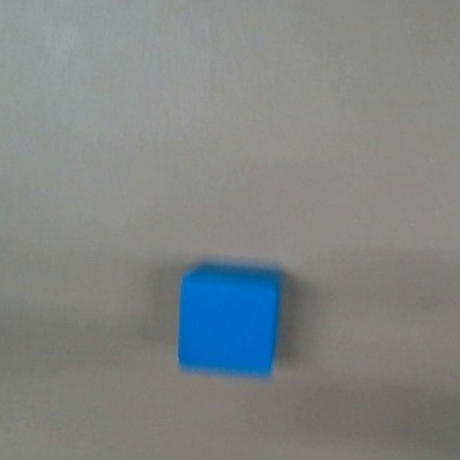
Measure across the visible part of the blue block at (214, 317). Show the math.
Real size ≈ 5.1 cm
Edge pixels: (180, 314), (277, 323)
Apparent size = √((277 - 180)² + (323 - 314)²) = 97 px
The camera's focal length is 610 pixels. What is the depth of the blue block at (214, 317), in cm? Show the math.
Depth = focal length · real size / apparent size = 610 · 5.1 / 97 = 32.1 cm
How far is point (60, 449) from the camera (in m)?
0.392
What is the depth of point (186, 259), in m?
0.364
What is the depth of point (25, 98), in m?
0.343
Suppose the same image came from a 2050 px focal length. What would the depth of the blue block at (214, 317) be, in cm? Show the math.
Depth = focal length · real size / apparent size = 2050 · 5.1 / 97 = 107.8 cm
